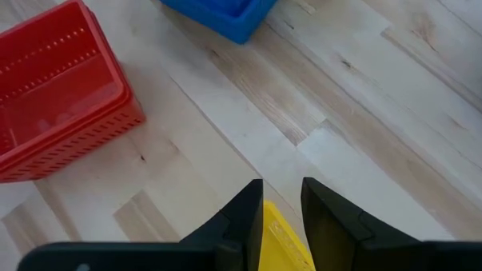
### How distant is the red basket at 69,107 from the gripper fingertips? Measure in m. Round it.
0.28

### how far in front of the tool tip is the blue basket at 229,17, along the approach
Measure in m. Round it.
0.19

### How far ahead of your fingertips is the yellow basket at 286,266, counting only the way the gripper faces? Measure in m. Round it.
0.08

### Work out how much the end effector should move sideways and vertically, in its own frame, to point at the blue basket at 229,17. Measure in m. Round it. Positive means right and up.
(-0.04, 0.08)

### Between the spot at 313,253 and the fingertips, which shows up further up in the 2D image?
The fingertips.

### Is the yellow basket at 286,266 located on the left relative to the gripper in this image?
No.

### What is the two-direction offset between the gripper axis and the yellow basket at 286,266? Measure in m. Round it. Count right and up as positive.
(0.01, -0.12)

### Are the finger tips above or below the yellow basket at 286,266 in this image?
Above.

